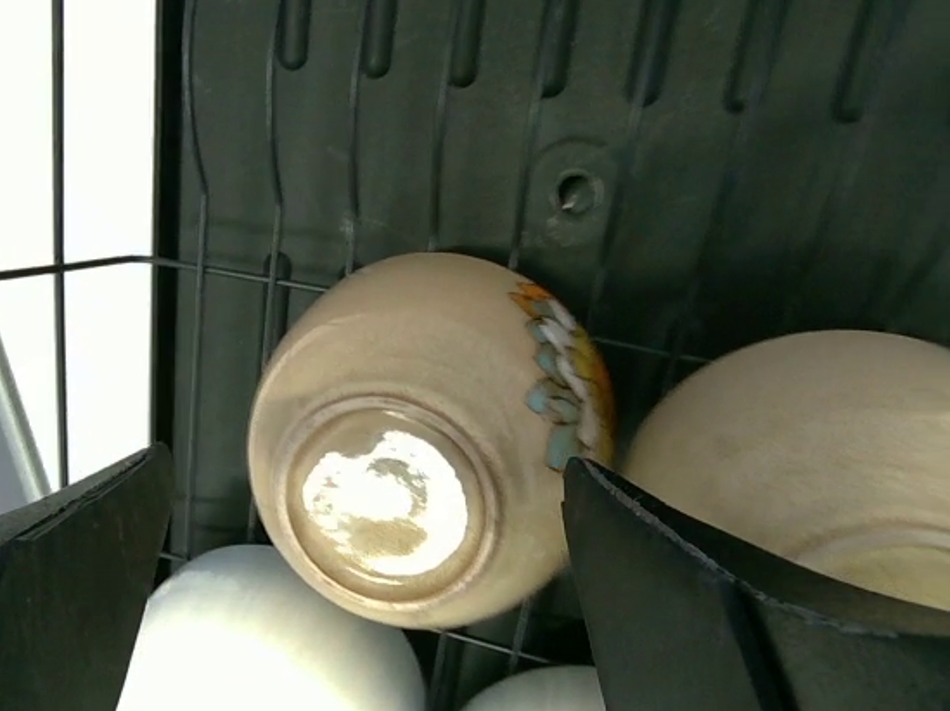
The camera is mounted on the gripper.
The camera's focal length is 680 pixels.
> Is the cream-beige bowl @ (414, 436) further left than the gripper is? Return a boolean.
false
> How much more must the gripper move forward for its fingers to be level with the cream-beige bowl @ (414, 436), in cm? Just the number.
1.2
